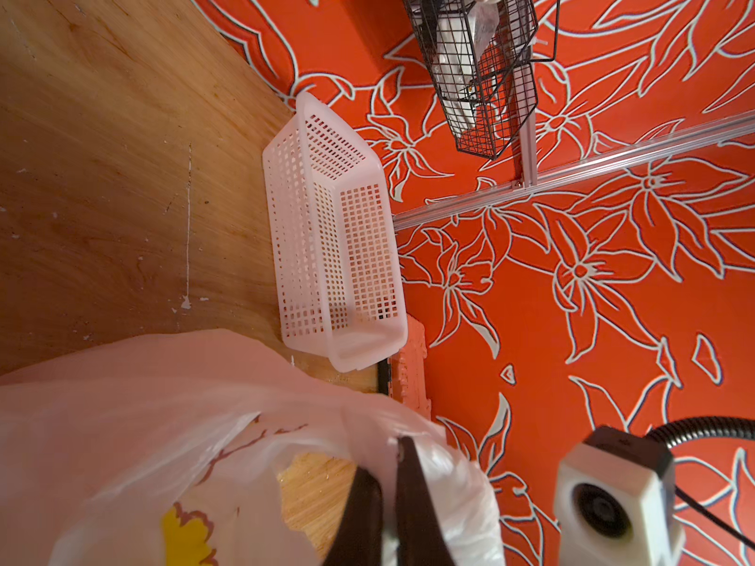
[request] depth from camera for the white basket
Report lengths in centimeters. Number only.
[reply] 59.2
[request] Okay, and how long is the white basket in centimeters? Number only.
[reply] 34.9
